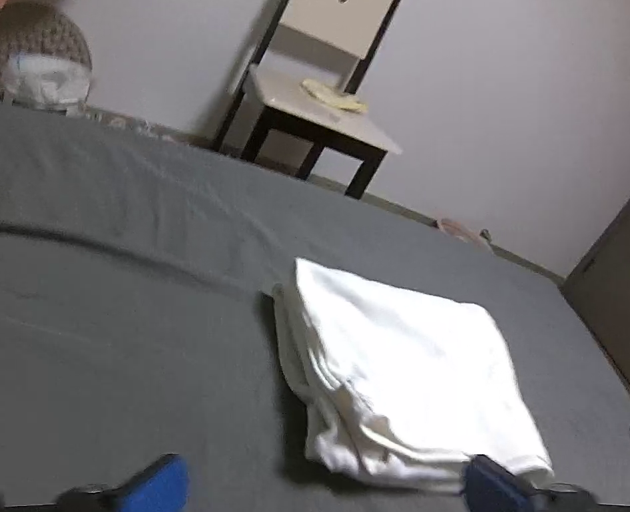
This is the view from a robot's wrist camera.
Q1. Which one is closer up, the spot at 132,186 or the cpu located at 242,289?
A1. I don't see any cpu in this image.

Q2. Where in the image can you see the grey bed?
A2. 26,293

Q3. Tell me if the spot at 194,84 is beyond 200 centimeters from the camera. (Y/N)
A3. N

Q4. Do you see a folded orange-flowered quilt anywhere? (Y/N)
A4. N

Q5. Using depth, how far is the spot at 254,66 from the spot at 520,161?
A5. 136 centimeters

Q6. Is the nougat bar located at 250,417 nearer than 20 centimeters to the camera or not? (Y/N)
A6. I don't see a nougat bar.

